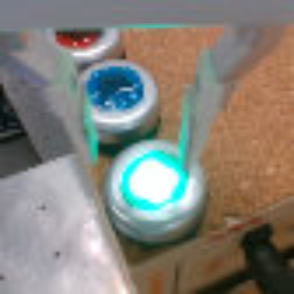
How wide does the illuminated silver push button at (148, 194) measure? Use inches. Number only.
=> 2.5
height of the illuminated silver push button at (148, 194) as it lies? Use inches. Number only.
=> 1.6
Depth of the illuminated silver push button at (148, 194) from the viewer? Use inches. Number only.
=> 9.0
